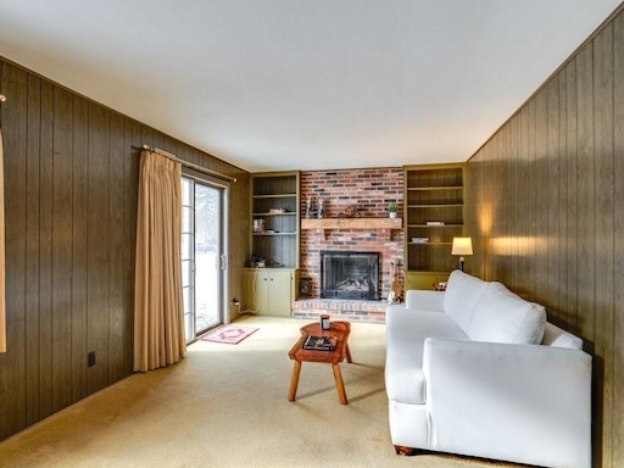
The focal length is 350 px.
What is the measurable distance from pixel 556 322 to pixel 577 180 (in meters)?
0.94

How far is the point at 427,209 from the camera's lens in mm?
5649

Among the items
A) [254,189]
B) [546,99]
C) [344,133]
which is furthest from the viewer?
[254,189]

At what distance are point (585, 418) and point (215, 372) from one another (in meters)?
2.72

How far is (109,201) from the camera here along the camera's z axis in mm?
2916

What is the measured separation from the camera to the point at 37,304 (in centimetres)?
228

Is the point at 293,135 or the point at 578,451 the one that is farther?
the point at 293,135

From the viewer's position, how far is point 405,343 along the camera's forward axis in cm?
269

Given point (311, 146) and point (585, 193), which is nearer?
point (585, 193)

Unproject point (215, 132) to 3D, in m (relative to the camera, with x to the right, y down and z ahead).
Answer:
(-1.03, -1.07, 3.60)

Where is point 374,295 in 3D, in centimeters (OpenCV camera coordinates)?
(98, 98, 559)

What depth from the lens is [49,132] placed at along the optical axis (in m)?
2.36

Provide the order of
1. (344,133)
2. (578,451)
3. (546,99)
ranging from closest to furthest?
(578,451)
(546,99)
(344,133)

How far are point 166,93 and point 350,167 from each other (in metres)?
3.48

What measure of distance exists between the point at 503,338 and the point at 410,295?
195 cm

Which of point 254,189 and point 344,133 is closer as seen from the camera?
point 344,133

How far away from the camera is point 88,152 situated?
8.86 ft

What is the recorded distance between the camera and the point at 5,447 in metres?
1.99

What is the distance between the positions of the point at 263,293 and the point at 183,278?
1762mm

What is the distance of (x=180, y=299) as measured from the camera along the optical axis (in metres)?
3.64

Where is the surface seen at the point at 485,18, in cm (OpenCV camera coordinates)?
(88, -109, 183)

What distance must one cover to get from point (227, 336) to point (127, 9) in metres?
3.67

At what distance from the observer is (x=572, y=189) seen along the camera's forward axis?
7.25ft
